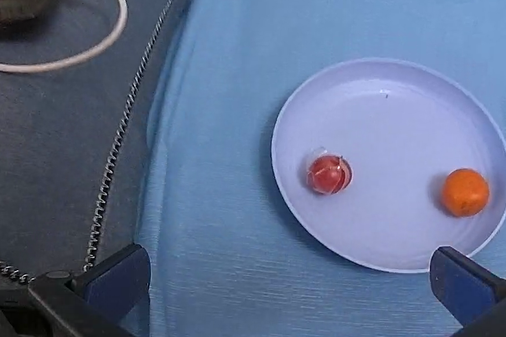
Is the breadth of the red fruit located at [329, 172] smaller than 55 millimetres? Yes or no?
Yes.
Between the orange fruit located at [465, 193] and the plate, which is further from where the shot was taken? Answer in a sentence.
Checking the plate against the orange fruit located at [465, 193], the farther from the camera turns out to be the plate.
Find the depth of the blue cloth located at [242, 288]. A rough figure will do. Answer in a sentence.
In this image, the depth of the blue cloth located at [242, 288] is roughly 286 millimetres.
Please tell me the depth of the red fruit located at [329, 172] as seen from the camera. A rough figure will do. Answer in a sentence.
Along the camera's viewing axis, the red fruit located at [329, 172] is 313 millimetres out.
